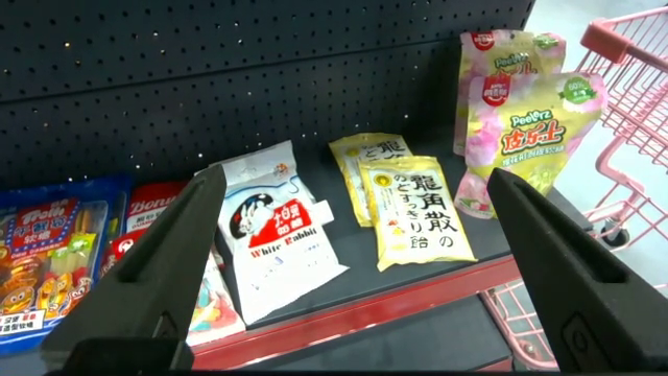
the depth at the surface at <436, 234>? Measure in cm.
Approximately 45.7 centimetres
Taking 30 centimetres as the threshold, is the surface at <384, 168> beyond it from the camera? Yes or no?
Yes
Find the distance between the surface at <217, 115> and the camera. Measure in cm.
Approximately 50.3 centimetres
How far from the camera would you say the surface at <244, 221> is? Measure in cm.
Approximately 43.6 centimetres
